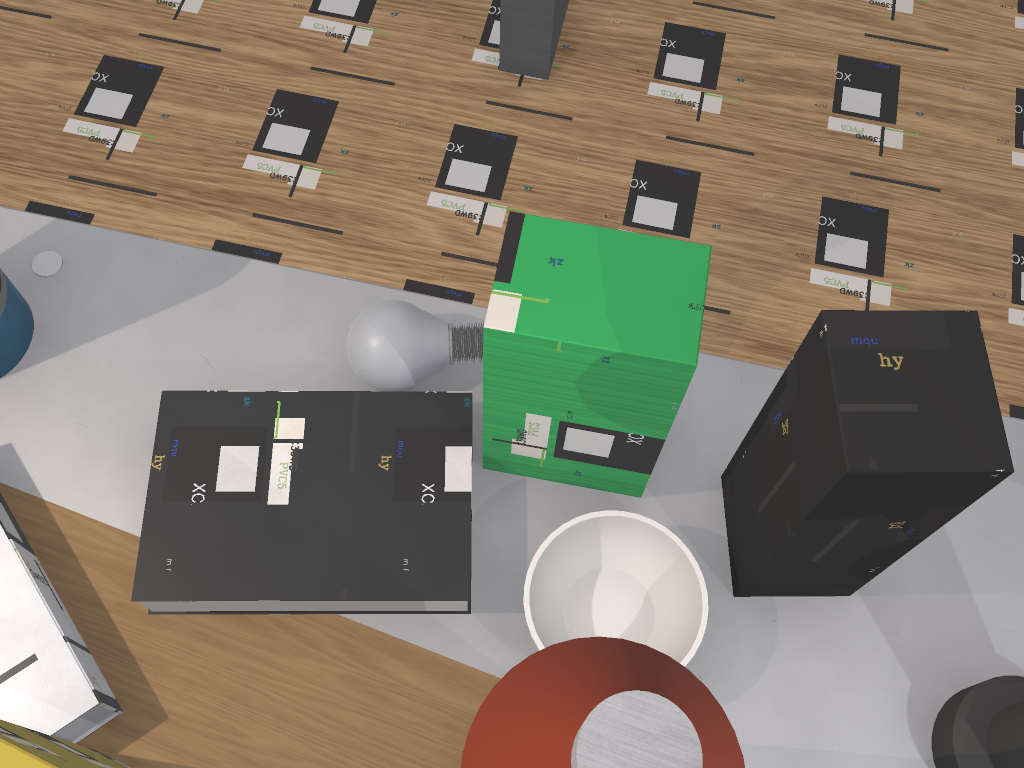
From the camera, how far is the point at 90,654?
0.556m

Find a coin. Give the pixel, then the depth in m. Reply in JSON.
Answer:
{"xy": [47, 264], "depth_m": 0.656}

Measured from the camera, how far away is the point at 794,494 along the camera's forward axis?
1.532 feet

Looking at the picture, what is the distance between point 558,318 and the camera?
45.3cm

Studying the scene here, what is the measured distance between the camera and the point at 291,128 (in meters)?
1.528

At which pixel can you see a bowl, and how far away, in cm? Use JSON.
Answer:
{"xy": [617, 585], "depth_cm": 57.7}

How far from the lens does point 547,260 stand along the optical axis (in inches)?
18.33

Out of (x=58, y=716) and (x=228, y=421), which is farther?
(x=228, y=421)

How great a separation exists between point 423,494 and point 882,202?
3.752ft

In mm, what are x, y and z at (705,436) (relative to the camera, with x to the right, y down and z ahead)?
(115, 31, 621)

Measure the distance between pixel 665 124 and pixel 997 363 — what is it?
22.51 inches

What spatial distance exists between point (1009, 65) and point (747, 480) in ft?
4.459

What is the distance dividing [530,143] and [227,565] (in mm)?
1091

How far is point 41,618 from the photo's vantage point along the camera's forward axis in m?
0.529

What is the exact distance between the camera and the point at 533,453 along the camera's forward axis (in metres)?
0.572

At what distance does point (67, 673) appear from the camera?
0.518 m

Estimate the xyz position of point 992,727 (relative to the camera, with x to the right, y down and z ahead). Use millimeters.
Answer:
(237, 169, 516)

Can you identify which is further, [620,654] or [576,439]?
[576,439]

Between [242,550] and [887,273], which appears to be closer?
[242,550]
